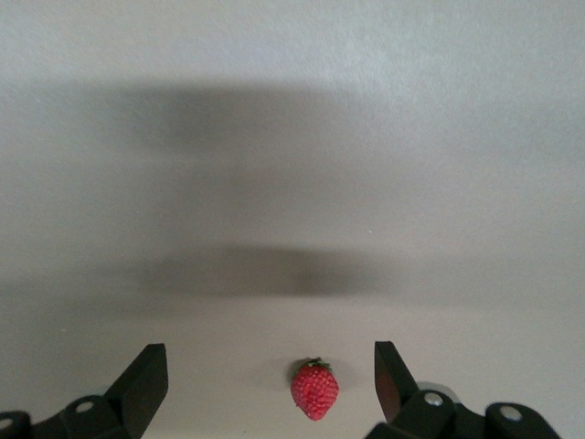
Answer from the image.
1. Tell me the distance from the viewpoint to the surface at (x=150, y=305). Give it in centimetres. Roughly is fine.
23 centimetres.
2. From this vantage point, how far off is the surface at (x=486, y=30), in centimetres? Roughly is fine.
18 centimetres.
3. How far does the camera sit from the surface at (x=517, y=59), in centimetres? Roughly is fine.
18 centimetres.
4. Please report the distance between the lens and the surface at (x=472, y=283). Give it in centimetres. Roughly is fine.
23 centimetres.
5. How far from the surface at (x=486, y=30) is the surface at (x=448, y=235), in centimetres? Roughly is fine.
11 centimetres.
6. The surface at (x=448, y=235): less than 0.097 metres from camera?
Nope.
